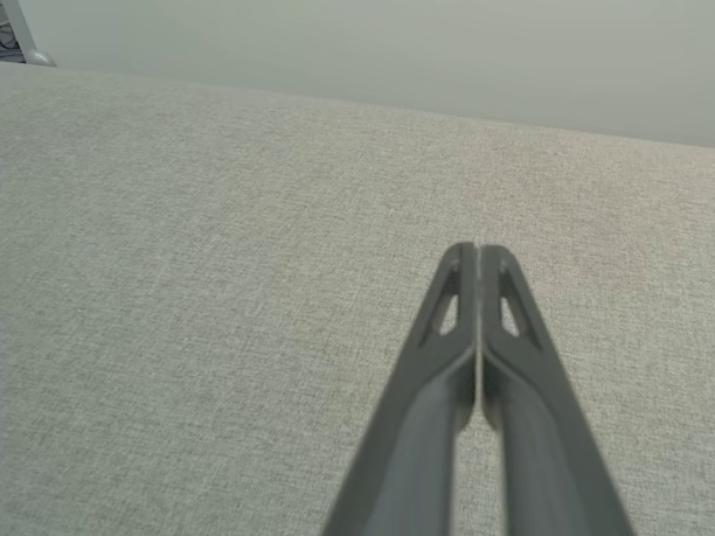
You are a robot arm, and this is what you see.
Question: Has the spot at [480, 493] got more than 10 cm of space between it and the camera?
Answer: Yep.

